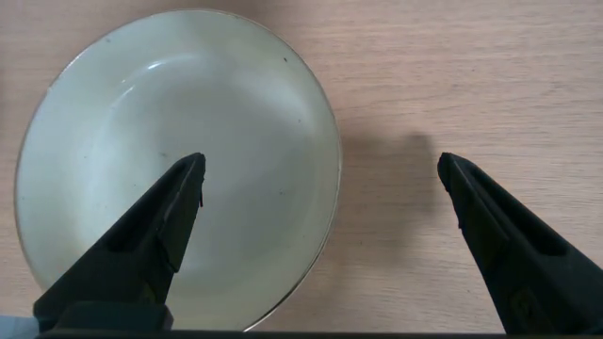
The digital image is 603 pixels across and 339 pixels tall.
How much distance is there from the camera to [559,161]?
134 millimetres

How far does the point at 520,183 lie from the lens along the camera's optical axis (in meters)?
0.135

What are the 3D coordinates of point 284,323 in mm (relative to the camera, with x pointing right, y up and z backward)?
(-7, -71, -141)

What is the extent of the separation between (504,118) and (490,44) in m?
0.036

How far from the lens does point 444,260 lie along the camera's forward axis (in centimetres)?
13.6

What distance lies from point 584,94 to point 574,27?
0.105ft

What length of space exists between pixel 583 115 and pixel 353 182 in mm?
104

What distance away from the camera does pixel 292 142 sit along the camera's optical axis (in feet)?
0.484

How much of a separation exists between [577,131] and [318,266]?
0.128 metres

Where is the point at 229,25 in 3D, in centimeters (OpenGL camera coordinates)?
(-3.2, 6.5, -13.9)

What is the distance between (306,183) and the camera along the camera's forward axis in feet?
0.478

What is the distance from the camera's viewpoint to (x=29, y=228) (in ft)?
0.438

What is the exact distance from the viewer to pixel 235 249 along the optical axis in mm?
149

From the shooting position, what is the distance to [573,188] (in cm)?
13.2

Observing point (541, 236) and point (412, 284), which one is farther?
point (412, 284)

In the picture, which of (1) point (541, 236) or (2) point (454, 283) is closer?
(1) point (541, 236)

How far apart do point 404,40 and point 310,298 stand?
131 millimetres

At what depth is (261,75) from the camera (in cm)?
14.9

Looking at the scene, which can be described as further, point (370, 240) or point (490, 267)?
point (370, 240)

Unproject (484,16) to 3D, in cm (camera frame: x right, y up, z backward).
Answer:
(8.8, 7.3, -14.8)

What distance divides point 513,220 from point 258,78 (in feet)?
0.389
